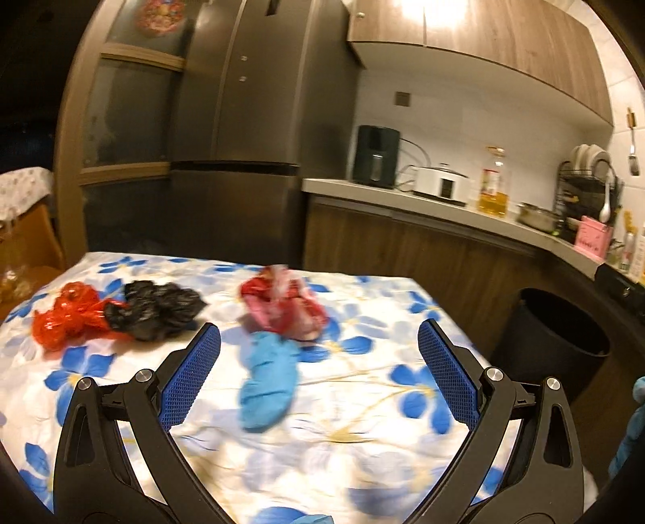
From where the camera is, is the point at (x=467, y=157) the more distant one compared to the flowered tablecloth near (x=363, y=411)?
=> Yes
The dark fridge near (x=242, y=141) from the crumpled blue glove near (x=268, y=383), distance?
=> 86.6 centimeters
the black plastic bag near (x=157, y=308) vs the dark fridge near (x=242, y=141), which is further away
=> The dark fridge
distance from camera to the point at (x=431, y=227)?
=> 78.7 centimeters
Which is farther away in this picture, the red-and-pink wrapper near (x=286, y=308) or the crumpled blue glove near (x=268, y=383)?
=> The red-and-pink wrapper
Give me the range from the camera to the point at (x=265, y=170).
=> 82.3 centimeters
